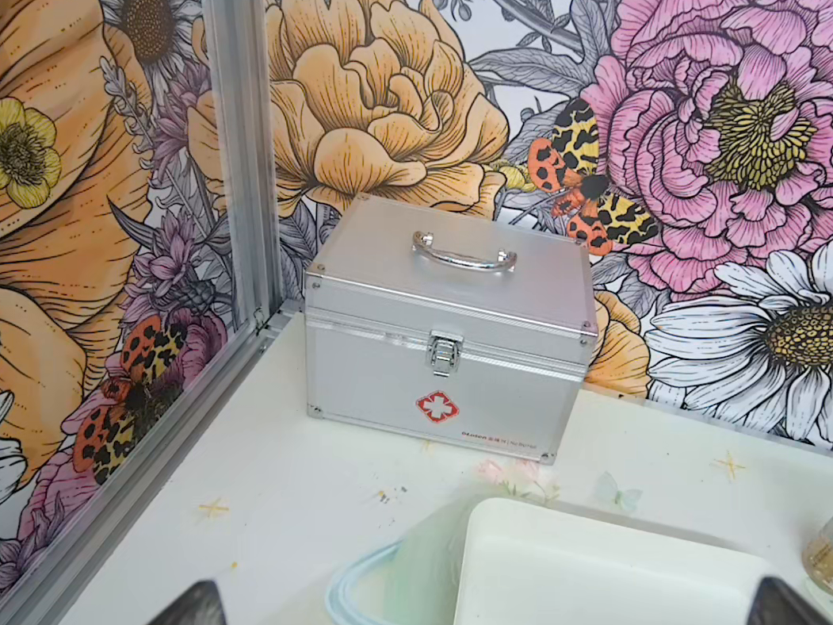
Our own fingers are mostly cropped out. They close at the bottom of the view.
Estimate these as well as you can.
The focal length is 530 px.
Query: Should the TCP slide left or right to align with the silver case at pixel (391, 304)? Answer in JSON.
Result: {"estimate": "left"}
